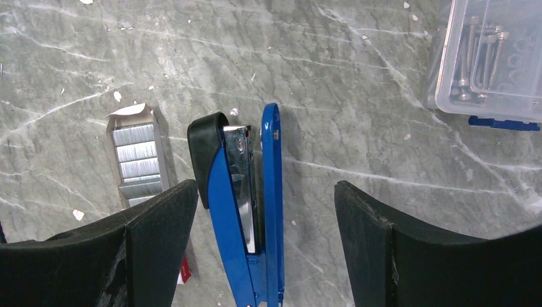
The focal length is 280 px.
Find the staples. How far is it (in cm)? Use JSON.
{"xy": [136, 159], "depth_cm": 21.4}
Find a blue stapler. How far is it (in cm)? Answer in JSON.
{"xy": [246, 212], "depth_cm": 19.6}
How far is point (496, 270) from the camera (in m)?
0.044
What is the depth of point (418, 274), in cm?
6.2
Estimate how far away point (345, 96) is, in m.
0.206
